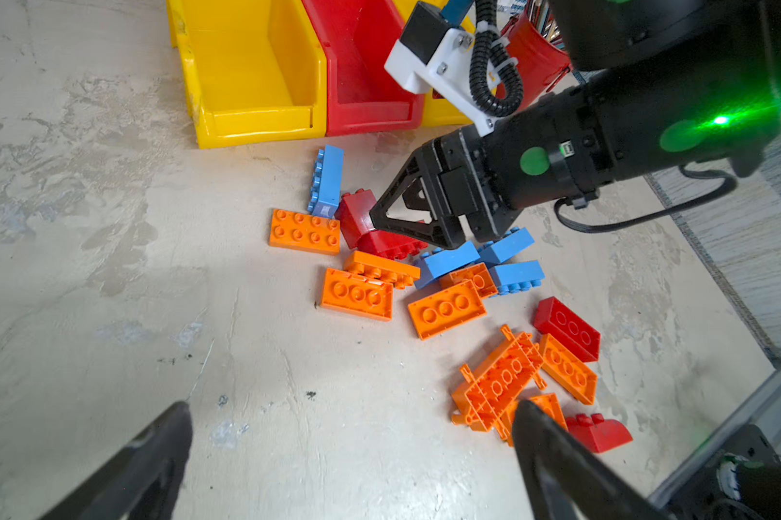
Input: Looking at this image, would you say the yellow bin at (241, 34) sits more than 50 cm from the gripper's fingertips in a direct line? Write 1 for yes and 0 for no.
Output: 0
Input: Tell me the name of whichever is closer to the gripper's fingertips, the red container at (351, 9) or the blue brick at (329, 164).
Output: blue brick
